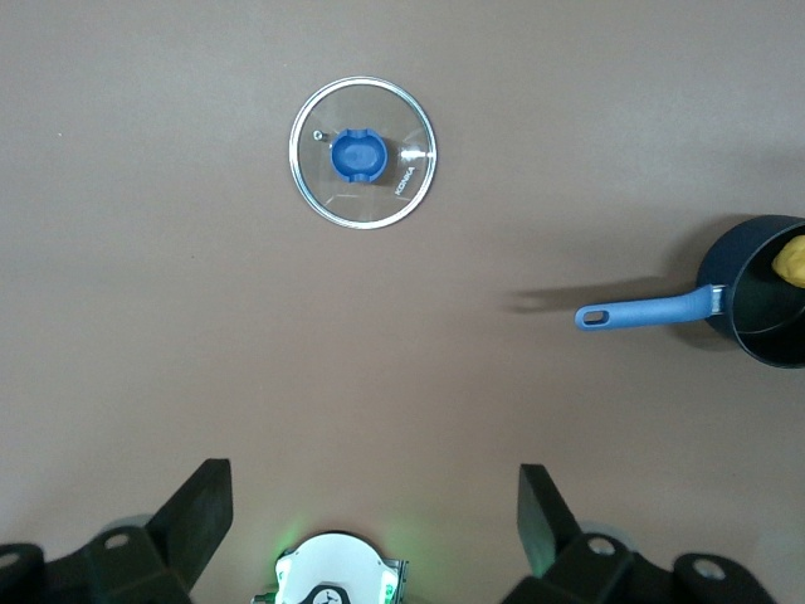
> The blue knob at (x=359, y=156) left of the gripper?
Yes
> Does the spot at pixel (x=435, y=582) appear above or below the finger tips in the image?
Below.
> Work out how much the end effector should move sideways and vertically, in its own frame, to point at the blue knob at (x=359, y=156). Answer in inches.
1.6 in to the left, 7.6 in up.
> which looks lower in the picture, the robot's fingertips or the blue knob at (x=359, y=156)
The robot's fingertips.
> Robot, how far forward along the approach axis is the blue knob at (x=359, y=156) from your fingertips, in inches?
Approximately 15.1 in.
